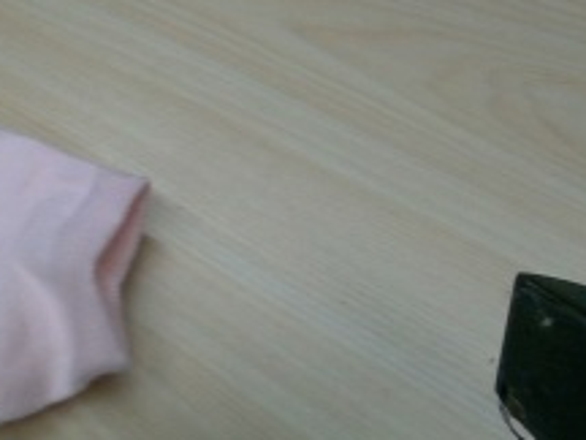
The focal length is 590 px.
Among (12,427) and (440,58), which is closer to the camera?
(12,427)

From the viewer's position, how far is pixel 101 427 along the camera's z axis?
16.1cm

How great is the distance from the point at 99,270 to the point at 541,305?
0.130 metres

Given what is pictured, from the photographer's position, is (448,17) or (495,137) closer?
(495,137)

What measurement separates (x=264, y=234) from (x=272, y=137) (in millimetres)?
41

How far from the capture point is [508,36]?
247mm

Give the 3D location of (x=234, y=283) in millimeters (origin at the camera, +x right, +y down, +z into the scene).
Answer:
(-19, 20, 187)

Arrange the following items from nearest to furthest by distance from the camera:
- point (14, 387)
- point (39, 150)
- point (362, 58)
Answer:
point (14, 387) → point (39, 150) → point (362, 58)

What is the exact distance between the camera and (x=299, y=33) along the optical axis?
0.804ft

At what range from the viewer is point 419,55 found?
0.241m

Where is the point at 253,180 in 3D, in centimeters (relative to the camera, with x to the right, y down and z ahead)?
(-1.4, -1.4, 20.8)

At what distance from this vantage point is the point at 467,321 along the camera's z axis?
0.612 ft

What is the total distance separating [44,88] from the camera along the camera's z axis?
8.90 inches

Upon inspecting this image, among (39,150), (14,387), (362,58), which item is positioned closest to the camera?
(14,387)

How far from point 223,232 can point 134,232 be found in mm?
30

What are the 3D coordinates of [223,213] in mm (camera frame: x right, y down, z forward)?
(-24, -2, 200)

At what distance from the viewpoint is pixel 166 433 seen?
161 millimetres

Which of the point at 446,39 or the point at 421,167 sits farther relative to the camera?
the point at 446,39

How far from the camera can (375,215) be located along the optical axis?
203mm

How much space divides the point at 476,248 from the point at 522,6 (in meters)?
0.113

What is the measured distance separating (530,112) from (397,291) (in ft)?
0.284

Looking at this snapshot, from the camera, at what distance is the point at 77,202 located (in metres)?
0.190
